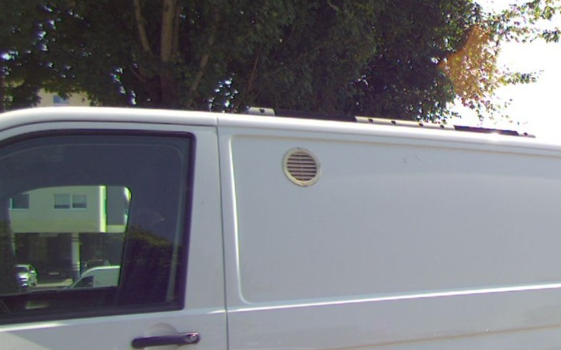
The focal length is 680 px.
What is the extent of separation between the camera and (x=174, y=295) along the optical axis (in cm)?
233

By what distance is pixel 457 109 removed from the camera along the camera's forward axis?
25.0ft

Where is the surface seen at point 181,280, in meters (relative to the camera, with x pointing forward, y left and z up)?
(2.36, 0.32, -0.34)

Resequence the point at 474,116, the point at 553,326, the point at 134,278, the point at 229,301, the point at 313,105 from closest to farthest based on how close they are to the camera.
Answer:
the point at 229,301 < the point at 553,326 < the point at 134,278 < the point at 313,105 < the point at 474,116

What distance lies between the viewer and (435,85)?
7.72 m

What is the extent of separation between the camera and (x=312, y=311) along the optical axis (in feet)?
8.09

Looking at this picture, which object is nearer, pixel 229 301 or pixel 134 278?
pixel 229 301

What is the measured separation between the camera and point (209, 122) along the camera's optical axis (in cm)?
637

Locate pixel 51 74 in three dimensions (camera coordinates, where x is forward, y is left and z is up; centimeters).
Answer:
(694, 204, 87)

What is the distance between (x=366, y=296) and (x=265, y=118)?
396 cm

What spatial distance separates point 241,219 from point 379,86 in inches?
229

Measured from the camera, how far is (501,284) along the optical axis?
273cm

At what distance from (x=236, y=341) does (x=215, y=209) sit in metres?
0.45

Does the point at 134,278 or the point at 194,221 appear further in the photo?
the point at 134,278

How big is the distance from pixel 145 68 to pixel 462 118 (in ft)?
12.6

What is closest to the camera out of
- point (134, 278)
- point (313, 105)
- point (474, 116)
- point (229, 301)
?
point (229, 301)

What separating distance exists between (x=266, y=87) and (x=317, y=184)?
413cm

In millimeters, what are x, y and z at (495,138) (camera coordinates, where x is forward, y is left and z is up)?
(7543, -2453, 420)

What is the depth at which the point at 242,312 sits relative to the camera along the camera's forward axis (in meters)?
2.39

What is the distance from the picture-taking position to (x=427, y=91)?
24.6ft

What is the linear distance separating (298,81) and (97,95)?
5.55 feet

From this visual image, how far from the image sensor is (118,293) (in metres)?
3.89

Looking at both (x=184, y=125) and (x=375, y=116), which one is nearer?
(x=184, y=125)
